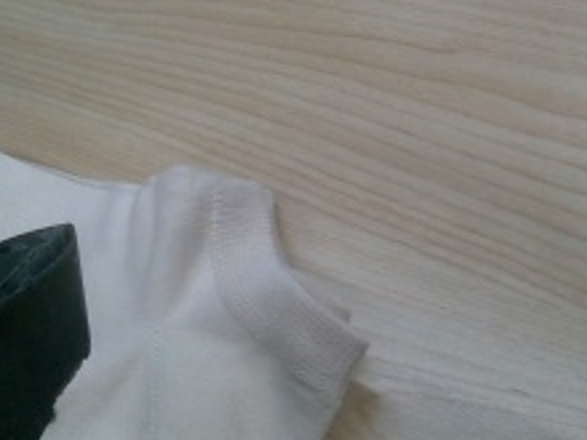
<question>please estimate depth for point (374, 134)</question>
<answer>Approximately 19.2 centimetres.</answer>
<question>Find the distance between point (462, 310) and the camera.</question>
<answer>15.0 centimetres, roughly.</answer>
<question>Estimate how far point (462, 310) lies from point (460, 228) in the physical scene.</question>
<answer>It's about 2.6 centimetres.</answer>
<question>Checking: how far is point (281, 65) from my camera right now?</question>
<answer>22.3 centimetres.</answer>
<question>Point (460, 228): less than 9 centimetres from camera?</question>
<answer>no</answer>
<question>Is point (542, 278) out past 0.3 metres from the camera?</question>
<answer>no</answer>
